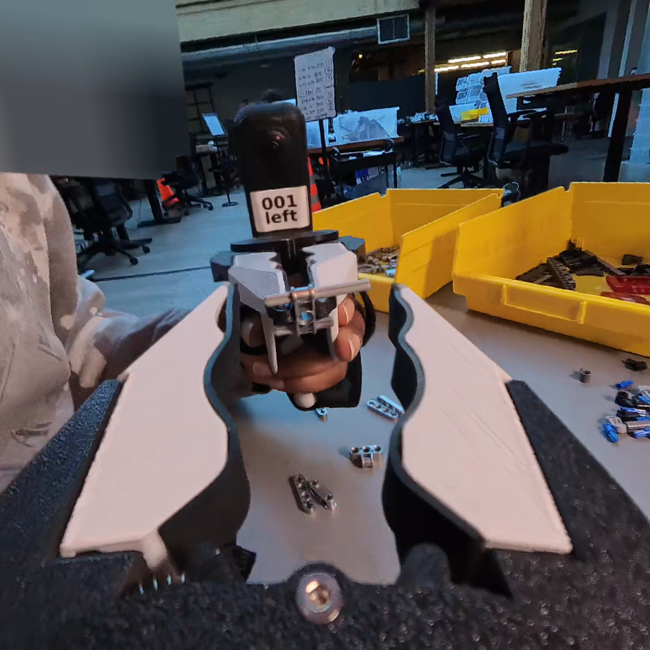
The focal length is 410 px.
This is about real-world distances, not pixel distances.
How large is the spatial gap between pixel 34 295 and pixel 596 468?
32.3cm

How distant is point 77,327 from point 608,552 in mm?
407

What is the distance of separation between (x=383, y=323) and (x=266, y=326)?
0.313 meters

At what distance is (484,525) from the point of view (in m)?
0.064

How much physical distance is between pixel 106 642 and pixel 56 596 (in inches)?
0.51

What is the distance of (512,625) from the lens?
49 mm

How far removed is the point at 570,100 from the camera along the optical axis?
3.299 metres

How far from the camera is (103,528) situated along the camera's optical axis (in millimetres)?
62

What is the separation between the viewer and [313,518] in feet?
0.839

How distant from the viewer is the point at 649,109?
16.114 ft

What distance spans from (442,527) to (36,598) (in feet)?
0.192

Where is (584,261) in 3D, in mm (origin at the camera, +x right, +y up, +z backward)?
(355, 86, -575)

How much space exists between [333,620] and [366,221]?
0.715 metres

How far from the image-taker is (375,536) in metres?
0.240

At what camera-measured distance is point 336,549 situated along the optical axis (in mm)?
235

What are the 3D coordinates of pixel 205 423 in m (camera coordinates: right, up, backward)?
(-0.024, -0.020, -0.081)

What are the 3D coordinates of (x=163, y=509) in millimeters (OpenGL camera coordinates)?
(-26, -29, -65)

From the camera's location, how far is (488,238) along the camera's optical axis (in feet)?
1.654
